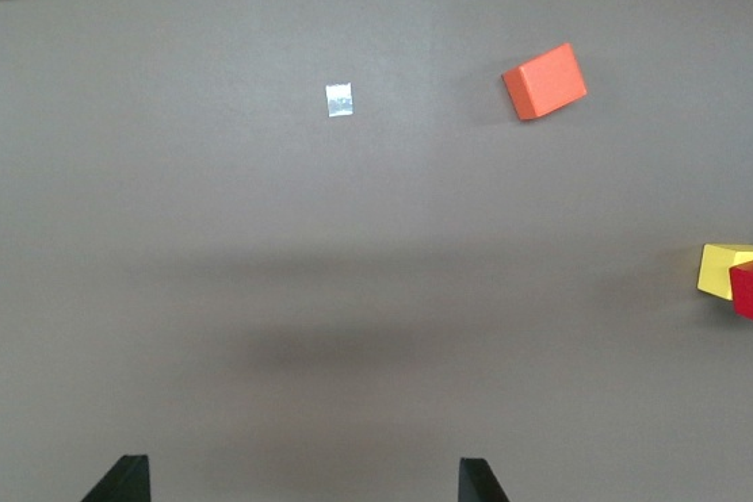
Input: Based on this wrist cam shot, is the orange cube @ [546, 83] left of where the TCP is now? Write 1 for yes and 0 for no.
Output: 0
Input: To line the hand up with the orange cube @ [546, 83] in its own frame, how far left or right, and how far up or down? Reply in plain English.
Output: The in-plane displacement from the gripper axis to the orange cube @ [546, 83] amounts to 19.8 centimetres to the right and 20.4 centimetres up.
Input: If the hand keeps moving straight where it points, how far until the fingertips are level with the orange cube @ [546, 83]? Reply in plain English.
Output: Depth-wise, along the approach, the orange cube @ [546, 83] lies in front of the fingers by 32.7 centimetres.
